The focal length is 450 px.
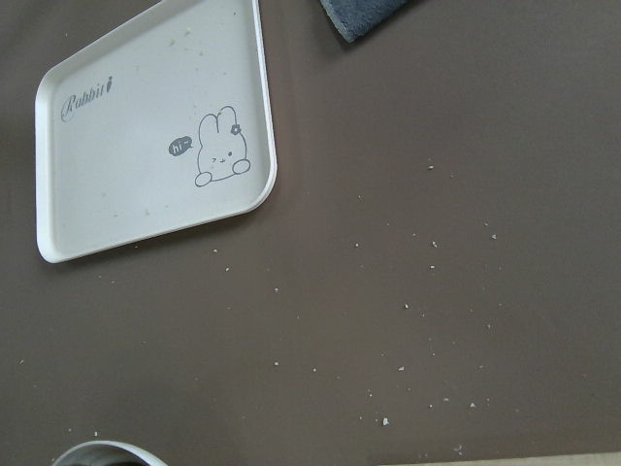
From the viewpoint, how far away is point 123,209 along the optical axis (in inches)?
17.18

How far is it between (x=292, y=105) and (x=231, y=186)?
3.29 inches

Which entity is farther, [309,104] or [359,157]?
[309,104]

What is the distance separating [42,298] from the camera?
49.0cm

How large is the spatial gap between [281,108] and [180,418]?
0.27 metres

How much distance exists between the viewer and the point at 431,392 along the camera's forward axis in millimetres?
282

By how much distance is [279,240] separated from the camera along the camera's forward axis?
34.9 centimetres

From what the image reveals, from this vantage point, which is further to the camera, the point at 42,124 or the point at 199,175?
the point at 42,124

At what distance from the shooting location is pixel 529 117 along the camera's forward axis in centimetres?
27.1

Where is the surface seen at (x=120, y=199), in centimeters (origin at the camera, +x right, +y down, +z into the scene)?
(-18.7, -3.1, 44.0)

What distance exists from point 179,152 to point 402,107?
8.15 inches

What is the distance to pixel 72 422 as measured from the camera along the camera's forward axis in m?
0.44

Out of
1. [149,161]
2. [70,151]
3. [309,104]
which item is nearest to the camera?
[309,104]

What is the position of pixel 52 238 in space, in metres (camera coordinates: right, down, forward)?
(-0.279, 0.007, 0.483)

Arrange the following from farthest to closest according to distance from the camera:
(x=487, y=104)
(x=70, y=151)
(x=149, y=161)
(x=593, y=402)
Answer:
(x=70, y=151) → (x=149, y=161) → (x=487, y=104) → (x=593, y=402)

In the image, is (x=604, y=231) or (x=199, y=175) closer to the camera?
(x=604, y=231)

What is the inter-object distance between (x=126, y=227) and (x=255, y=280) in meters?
0.16

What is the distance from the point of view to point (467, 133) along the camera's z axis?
0.945 ft

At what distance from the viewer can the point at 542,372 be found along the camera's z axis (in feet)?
0.83

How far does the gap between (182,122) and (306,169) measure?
0.14 meters

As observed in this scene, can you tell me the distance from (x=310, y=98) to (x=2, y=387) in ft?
1.57

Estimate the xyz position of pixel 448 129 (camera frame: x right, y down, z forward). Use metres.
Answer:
(0.090, -0.067, 0.294)

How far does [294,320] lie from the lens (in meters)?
0.34
